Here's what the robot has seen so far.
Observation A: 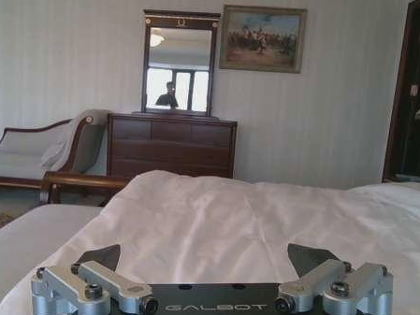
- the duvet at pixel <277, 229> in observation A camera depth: 1.07 meters.
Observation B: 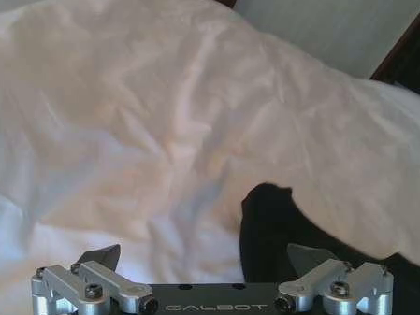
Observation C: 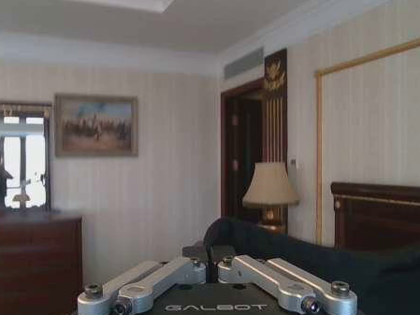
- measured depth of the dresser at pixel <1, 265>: 2.74 meters.
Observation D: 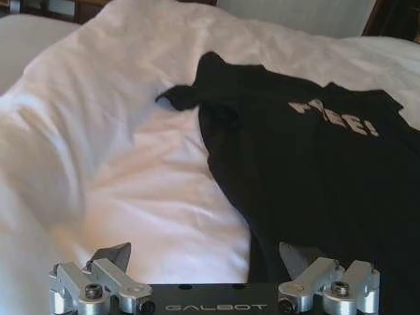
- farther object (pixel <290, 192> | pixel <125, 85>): Pixel <125, 85>.
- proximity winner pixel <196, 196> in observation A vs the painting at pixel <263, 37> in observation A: Pixel <196, 196> in observation A.
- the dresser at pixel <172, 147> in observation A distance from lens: 3.30 meters.
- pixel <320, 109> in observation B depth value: 0.88 meters.
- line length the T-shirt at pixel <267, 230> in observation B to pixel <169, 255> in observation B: 0.12 meters.
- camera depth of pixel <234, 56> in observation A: 3.69 meters.
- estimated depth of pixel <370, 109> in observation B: 1.17 meters.
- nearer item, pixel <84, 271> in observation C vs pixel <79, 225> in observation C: Pixel <79, 225> in observation C.
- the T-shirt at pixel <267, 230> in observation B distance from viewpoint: 0.35 meters.
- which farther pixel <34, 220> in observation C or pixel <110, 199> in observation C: Pixel <110, 199> in observation C.
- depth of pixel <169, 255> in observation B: 0.27 meters.
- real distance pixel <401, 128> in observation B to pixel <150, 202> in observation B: 0.94 meters.
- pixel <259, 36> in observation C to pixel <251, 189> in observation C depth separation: 0.51 meters.
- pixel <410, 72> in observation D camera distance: 1.23 meters.
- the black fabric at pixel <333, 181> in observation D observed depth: 0.47 meters.
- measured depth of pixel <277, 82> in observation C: 3.17 meters.
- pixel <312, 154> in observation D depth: 0.51 meters.
